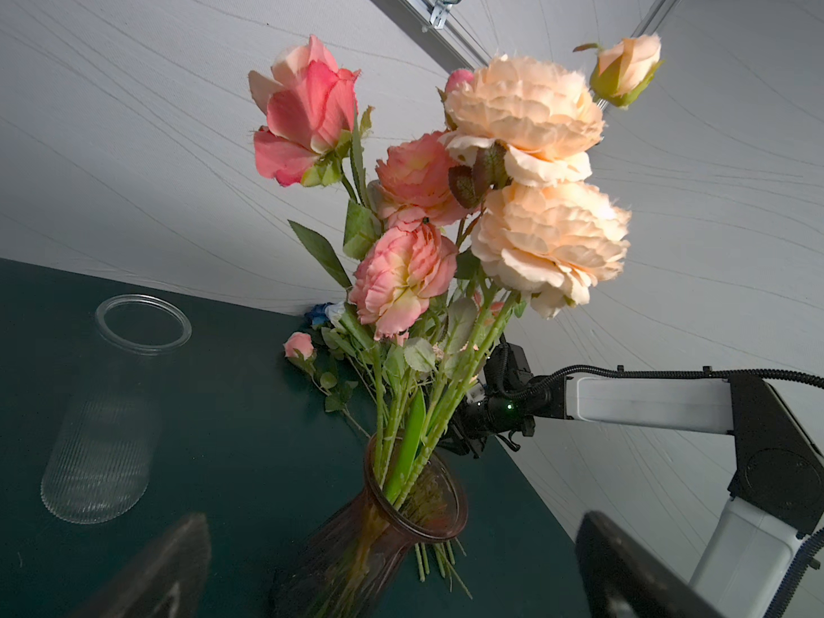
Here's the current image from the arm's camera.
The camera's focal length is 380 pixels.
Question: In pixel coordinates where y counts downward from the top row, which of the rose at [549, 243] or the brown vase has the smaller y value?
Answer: the rose

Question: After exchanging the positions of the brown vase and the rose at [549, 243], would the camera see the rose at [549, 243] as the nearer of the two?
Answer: no

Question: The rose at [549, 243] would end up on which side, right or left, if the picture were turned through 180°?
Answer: left

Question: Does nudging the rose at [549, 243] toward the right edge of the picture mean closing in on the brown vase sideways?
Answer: no

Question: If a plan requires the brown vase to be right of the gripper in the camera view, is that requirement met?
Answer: no

